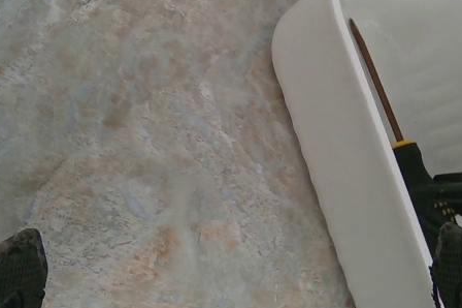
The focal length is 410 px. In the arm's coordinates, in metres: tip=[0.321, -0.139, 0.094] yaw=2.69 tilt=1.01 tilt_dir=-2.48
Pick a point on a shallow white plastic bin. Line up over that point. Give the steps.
Shallow white plastic bin: at (312, 108)
Where the gripper would land: (113, 260)
Error right in the picture ≈ 0.088 m
Error up in the picture ≈ 0.075 m
Picture right, in the arm's axes = (cos(yaw), sin(yaw)) = (cos(2.69), sin(2.69)) = (-0.900, 0.436)
Picture up, in the arm's axes = (-sin(yaw), cos(yaw)) = (-0.436, -0.900)
Move = error right × picture right + error up × picture up = 0.088 × (-0.900, 0.436) + 0.075 × (-0.436, -0.900) = (-0.112, -0.029) m
Goal = tip + move = (0.321, -0.139) + (-0.112, -0.029) = (0.209, -0.168) m
Distance to move = √((-0.112)² + (-0.029)²) = 0.116 m
Lined up to begin with (within 0.02 m)? 0.116 ≥ 0.02, so no
